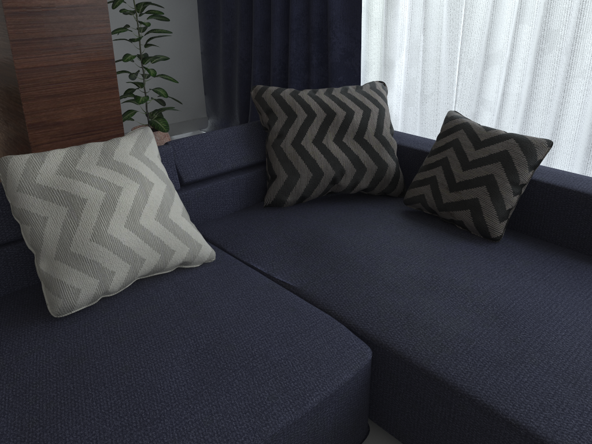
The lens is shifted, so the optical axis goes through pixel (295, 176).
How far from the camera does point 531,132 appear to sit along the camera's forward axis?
7.71ft

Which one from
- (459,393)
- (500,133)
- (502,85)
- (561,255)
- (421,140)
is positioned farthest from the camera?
(502,85)

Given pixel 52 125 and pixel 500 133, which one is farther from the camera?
pixel 52 125

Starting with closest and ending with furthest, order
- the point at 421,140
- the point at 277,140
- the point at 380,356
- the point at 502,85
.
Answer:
the point at 380,356
the point at 277,140
the point at 421,140
the point at 502,85

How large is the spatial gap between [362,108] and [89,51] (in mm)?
1349

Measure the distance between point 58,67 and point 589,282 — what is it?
228 centimetres

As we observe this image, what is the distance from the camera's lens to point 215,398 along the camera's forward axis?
1081 mm

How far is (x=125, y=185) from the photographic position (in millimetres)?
1449

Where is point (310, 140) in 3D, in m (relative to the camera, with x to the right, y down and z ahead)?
(0.05, -0.14, 1.96)

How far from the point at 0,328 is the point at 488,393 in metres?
1.19

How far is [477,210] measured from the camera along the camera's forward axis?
1.70 m

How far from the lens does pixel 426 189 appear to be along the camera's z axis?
1840 millimetres

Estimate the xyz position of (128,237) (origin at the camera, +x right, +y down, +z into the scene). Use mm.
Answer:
(-463, 169, 1407)

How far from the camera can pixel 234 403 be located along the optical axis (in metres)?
1.07

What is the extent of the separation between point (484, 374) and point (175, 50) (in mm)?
3359

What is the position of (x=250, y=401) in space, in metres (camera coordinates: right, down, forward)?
(-0.10, 0.48, 1.08)

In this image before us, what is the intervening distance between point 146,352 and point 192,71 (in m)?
3.13

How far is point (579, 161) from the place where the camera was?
2235mm

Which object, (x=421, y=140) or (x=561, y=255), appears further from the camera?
(x=421, y=140)

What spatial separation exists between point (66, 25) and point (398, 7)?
1.65 m

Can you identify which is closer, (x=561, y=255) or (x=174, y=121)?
(x=561, y=255)

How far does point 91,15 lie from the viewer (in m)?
2.39

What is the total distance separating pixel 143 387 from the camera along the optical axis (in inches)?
43.2
